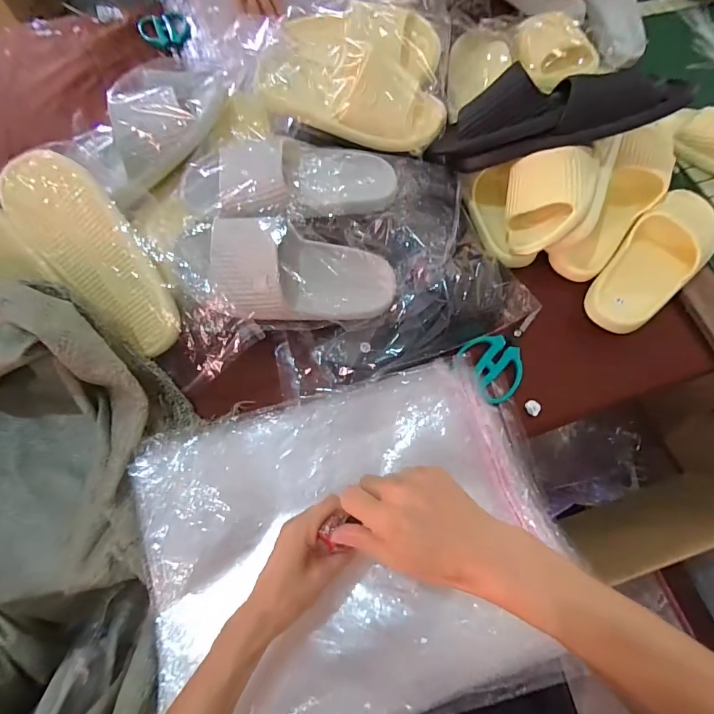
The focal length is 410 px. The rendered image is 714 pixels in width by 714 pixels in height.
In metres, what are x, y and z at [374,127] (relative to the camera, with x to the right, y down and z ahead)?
(0.022, -0.302, 0.536)

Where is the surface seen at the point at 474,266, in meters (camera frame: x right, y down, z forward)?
(0.151, -0.115, 0.522)

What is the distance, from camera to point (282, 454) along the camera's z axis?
465 millimetres

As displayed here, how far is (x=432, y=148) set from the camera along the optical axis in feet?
1.905

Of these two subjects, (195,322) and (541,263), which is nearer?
(195,322)

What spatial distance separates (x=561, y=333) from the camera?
0.559 m

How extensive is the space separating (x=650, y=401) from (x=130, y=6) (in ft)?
9.318

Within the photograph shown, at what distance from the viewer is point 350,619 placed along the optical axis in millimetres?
394

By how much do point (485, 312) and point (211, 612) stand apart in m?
0.460

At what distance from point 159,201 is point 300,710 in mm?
567

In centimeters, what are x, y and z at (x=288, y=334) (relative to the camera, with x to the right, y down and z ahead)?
(-8.9, -2.9, 53.2)

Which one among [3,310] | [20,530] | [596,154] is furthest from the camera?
[596,154]

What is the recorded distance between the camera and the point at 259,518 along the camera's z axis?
1.448 feet

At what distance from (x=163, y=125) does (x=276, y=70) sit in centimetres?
17.7

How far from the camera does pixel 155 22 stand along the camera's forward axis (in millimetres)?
799

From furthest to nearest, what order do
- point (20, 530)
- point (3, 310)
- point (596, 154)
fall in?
1. point (596, 154)
2. point (20, 530)
3. point (3, 310)

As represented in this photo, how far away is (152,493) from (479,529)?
1.093 feet

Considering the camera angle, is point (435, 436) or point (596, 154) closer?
point (435, 436)

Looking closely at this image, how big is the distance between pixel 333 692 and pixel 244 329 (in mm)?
351

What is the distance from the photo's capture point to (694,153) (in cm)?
66.8

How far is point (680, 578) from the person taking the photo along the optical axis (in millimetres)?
908

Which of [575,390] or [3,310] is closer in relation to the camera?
[3,310]

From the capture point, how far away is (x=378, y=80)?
522 millimetres
